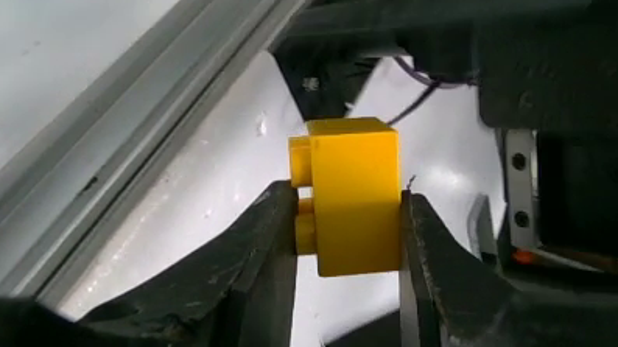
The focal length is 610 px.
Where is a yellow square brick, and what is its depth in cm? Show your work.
Pixel: (351, 198)
Endpoints: (312, 199), (400, 192)
Span in pixels = √((400 - 312)² + (199 - 192)²) = 88 px
Real span ≈ 1.9 cm
Depth = focal length · real span / span in pixels = 610 · 1.9 / 88 = 13.2 cm
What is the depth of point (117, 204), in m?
0.344
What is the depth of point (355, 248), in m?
0.137
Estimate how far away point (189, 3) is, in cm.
38.3
